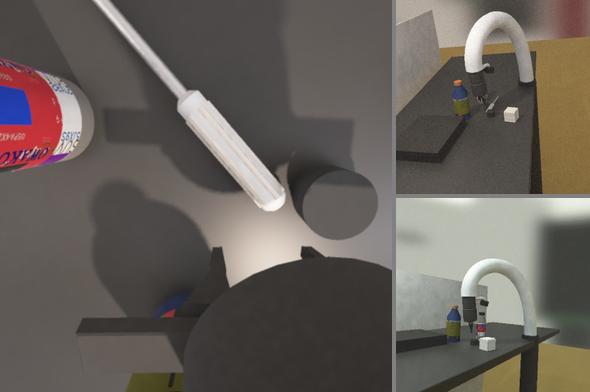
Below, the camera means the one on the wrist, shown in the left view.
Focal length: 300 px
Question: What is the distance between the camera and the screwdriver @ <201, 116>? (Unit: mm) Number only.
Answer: 143

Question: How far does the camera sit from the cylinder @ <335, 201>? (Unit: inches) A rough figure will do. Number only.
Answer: 5

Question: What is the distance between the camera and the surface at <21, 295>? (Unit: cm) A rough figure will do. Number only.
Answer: 19

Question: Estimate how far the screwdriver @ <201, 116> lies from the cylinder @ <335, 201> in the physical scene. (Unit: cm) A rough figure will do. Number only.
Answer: 7

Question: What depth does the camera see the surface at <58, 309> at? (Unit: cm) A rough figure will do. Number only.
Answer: 19

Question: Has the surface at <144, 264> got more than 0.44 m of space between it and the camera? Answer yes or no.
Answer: No.

